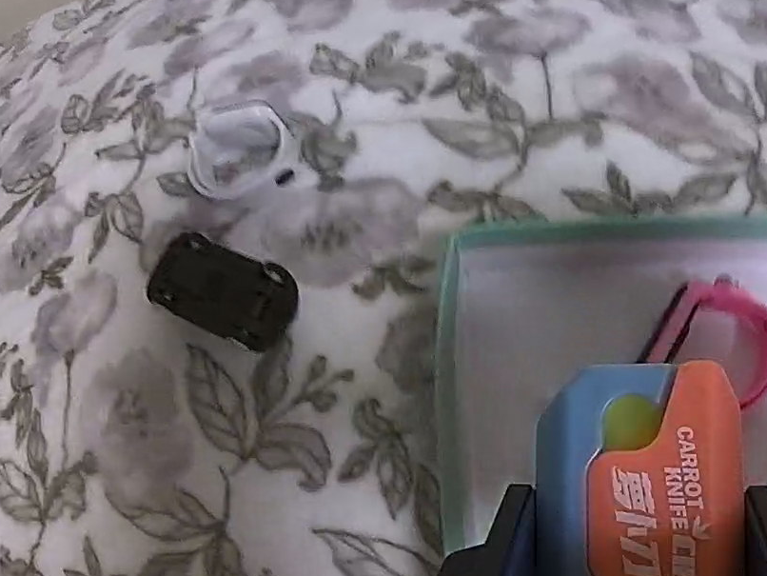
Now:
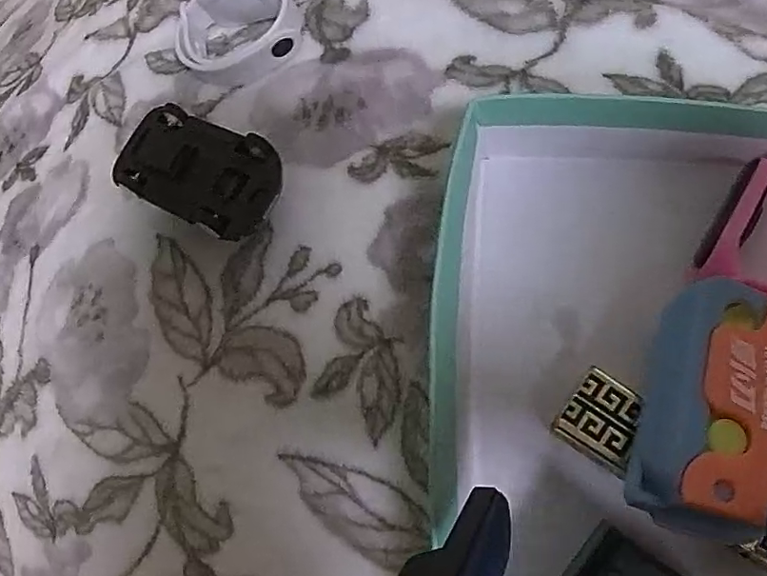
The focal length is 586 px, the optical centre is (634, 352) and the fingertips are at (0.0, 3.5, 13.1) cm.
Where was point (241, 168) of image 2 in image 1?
[264, 291]
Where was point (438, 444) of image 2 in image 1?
[447, 515]
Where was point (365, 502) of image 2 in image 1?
[389, 565]
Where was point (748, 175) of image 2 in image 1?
[677, 300]
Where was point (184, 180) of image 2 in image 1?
[214, 301]
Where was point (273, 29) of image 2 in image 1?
[275, 161]
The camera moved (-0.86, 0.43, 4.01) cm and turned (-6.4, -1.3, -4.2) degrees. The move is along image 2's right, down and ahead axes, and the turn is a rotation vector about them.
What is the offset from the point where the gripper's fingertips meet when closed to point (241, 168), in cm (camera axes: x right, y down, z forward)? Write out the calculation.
Same point in image 1: (264, 291)
Lens distortion: too large to triangulate
Depth ≈ 15.1 cm
Right of the camera ≈ -12.7 cm
Down from the camera ≈ -6.0 cm
From the fingertips = (right, down, depth) − fingertips = (-12.7, -6.0, 15.1) − (0.0, 3.5, 13.1) = (-12.7, -9.5, 2.0) cm
Would closing now pinch that exact spot? no
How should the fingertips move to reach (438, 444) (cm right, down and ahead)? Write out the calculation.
Same point in image 1: (447, 515)
Lens distortion: too large to triangulate
Depth ≈ 13.8 cm
Right of the camera ≈ -4.9 cm
Down from the camera ≈ 2.3 cm
From the fingertips = (right, down, depth) − fingertips = (-4.9, 2.3, 13.8) − (0.0, 3.5, 13.1) = (-4.9, -1.2, 0.7) cm
Would closing now pinch that exact spot? maybe
